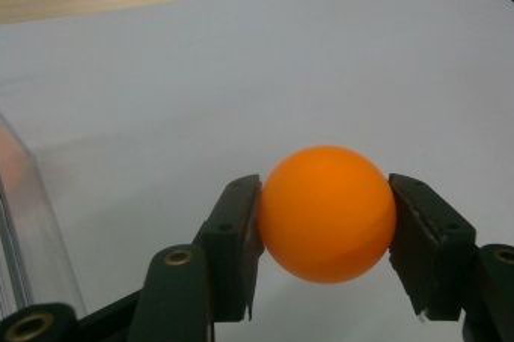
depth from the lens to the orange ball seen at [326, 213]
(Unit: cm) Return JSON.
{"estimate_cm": 8}
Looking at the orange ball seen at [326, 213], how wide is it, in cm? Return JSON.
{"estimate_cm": 4}
